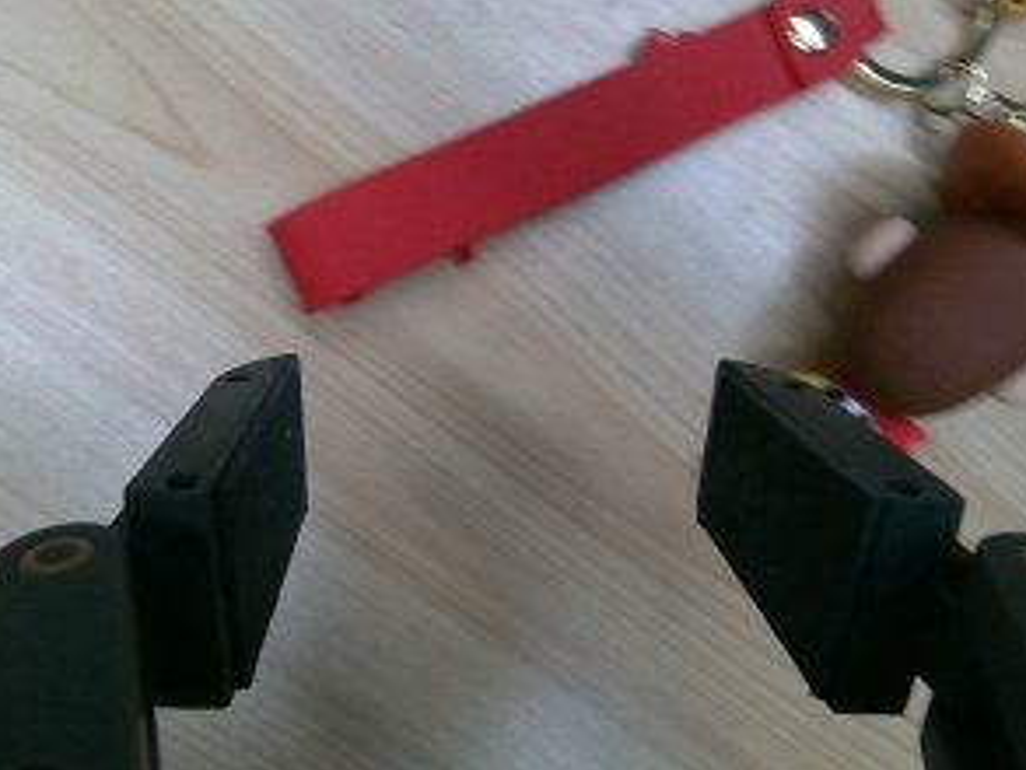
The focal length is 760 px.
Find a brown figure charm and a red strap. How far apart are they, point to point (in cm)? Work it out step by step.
Brown figure charm: at (971, 299), depth: about 11.3 cm
Red strap: at (579, 134), depth: about 12.4 cm
Gap in the image plane: about 6.3 cm
Depth gap = 12.4 - 11.3 = 1.1 cm
Total distance = sqrt(gap in the image plane^2 + depth gap^2) = sqrt(6.3^2 + 1.1^2) = 6.4 cm
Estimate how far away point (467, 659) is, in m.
0.139
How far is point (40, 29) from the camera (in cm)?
12.5
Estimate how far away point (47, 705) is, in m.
0.051
